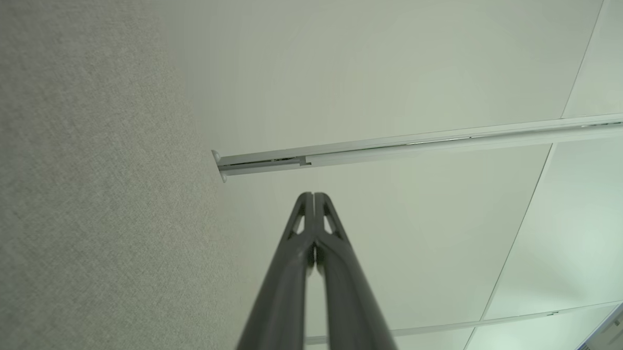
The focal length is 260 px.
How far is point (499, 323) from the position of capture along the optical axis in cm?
114.3

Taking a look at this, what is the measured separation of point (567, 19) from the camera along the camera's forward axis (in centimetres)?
58.3

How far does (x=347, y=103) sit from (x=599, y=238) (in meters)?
1.154

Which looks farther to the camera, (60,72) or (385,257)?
(385,257)

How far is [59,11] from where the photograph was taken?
169mm

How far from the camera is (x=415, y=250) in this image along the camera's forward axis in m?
0.946

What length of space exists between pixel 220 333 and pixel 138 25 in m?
0.362

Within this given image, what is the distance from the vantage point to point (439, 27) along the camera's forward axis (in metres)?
0.604

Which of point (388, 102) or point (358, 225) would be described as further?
point (358, 225)

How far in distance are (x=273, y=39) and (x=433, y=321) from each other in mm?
1350

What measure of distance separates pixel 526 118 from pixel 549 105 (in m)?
0.068

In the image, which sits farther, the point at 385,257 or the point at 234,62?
the point at 385,257

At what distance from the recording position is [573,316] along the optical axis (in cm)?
114.4

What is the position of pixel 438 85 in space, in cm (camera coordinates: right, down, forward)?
(33.8, -24.0, 67.0)

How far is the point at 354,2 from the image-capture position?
0.580 m

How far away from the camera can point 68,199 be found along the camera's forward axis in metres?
0.156

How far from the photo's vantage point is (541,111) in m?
0.698

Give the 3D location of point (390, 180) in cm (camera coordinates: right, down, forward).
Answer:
(25.1, 2.0, 80.4)

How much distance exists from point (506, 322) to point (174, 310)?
152.6 centimetres

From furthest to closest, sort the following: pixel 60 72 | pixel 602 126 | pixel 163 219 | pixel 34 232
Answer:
pixel 602 126 > pixel 163 219 > pixel 60 72 > pixel 34 232

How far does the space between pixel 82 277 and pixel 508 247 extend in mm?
1206

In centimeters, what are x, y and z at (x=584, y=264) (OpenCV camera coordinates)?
(115.9, 38.1, 98.1)

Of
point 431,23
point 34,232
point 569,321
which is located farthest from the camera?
point 569,321
